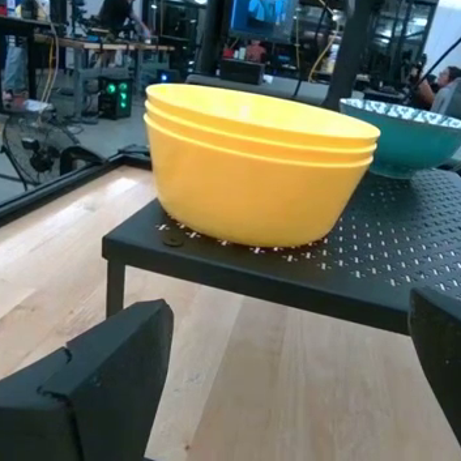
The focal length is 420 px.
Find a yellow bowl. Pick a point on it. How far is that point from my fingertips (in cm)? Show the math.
Where the fingertips would meet: at (286, 303), depth ≈ 11.0 cm
Yellow bowl: at (257, 200), depth ≈ 19.1 cm
Ahead = object depth - fingertip depth = 19.1 - 11.0 = 8.1 cm
Right of the fingertips ≈ -0.5 cm
Down from the fingertips ≈ -3.2 cm
Total distance = √(ahead² + right² + down²) = √(8.1² + (-0.5)² + (-3.2)²) = 8.7 cm
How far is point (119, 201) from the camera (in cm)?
64.0
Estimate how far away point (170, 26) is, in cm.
493.5
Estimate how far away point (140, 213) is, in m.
0.227
